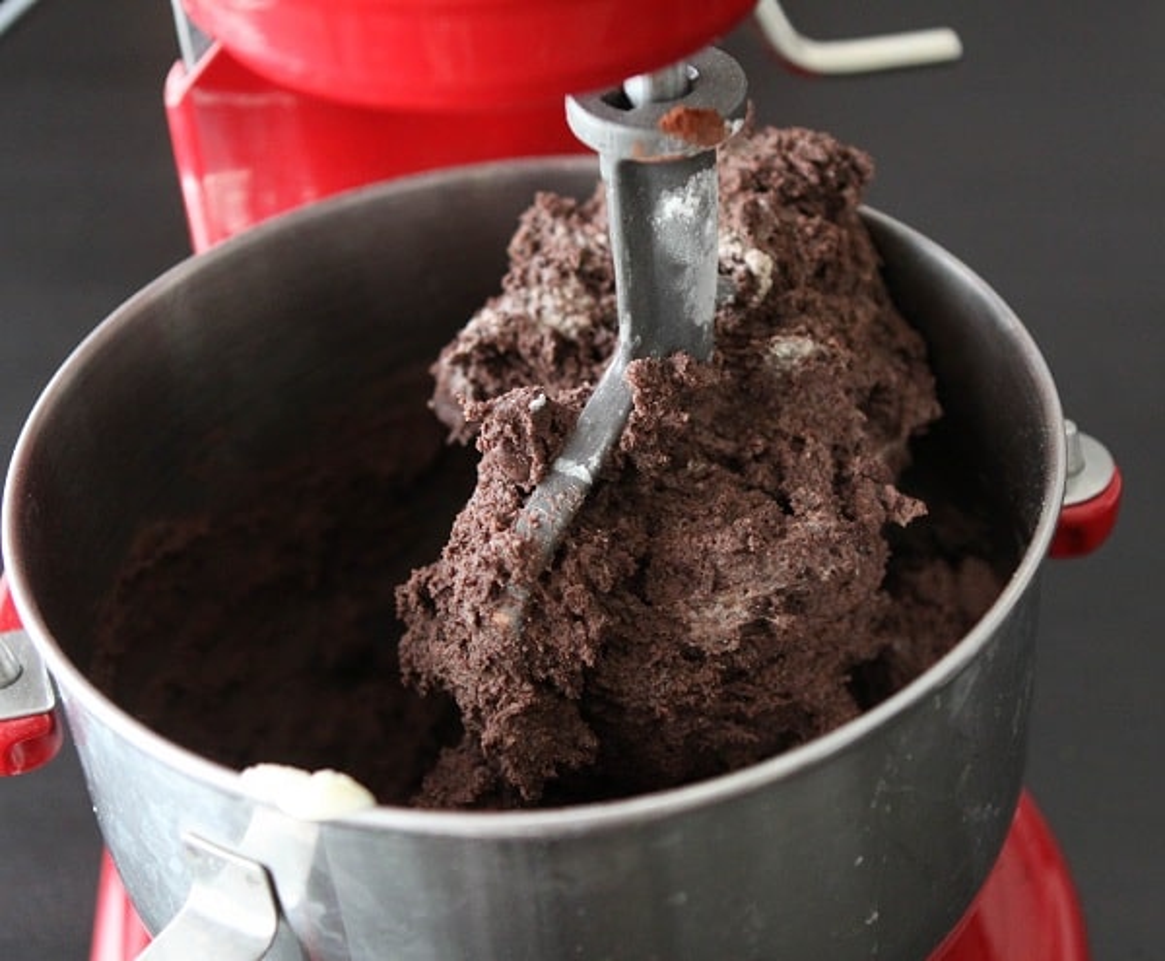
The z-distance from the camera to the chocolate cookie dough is 539 mm.
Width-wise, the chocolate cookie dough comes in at 127 mm.
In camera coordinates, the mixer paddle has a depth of 504 mm.
